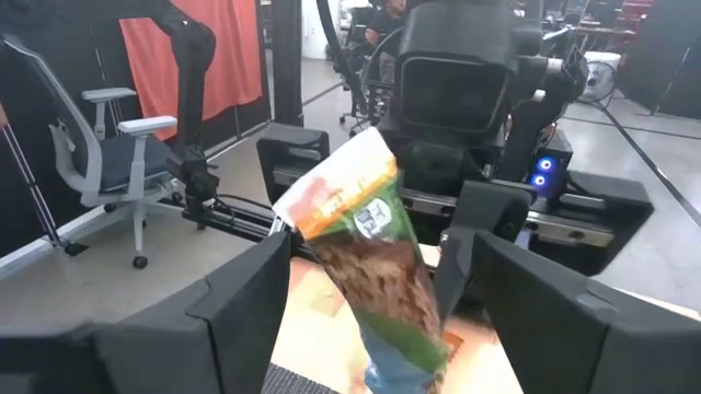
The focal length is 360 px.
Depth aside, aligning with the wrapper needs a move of 1.2 centimetres to the left and 2.3 centimetres up.
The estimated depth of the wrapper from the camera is 8.7 centimetres.
